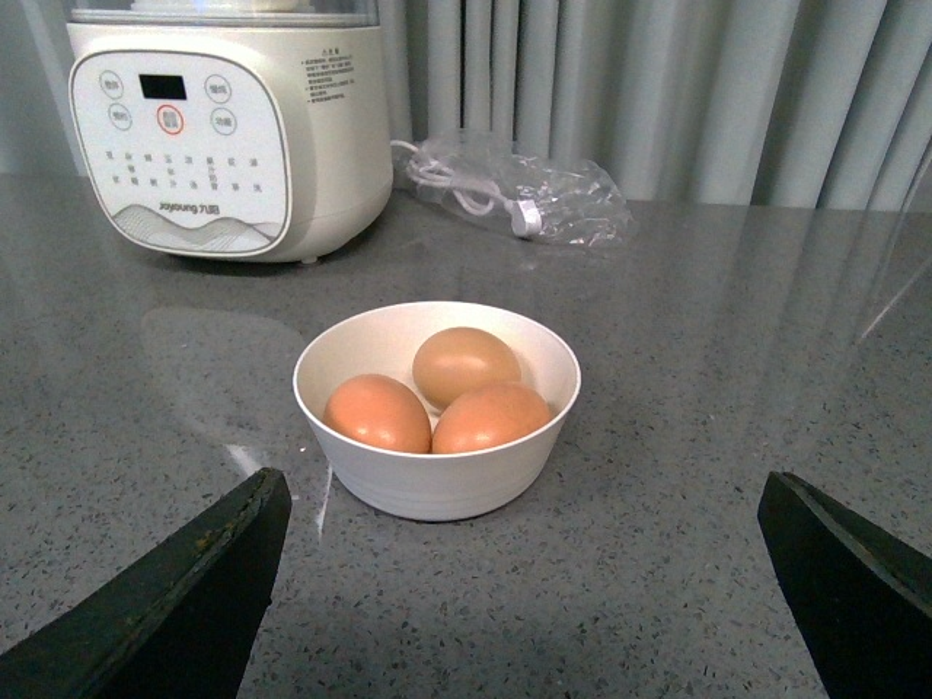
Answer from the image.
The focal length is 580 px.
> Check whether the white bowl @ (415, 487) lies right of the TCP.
no
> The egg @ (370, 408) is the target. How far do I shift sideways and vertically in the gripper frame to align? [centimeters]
left 4.6 cm, down 6.2 cm
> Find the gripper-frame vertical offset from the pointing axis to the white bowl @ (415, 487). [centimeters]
down 7.5 cm
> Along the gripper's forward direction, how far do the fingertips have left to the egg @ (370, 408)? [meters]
0.111 m
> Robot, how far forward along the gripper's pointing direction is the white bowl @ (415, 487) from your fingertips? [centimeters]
8.1 cm
